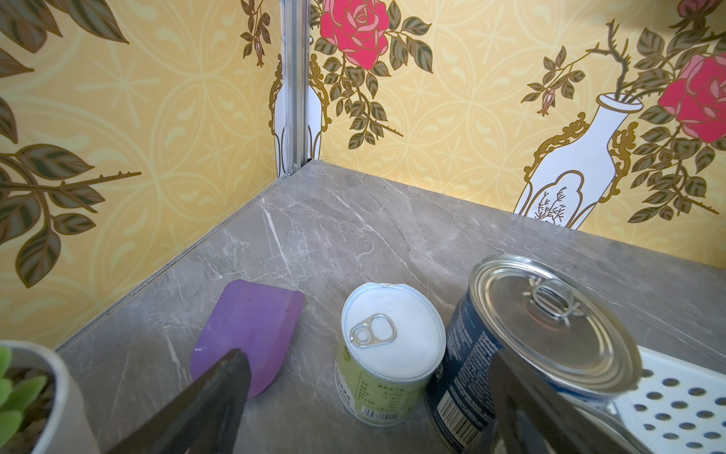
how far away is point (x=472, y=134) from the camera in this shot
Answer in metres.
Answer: Depth: 0.472 metres.
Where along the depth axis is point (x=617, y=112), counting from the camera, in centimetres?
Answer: Roughly 40.6 centimetres.
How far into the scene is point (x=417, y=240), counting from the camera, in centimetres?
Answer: 37.3 centimetres, roughly.
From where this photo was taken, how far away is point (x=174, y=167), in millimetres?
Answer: Close to 307 millimetres.
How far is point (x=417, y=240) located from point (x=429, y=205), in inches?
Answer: Looks like 4.3 inches.
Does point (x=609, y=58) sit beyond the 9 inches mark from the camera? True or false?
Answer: True.
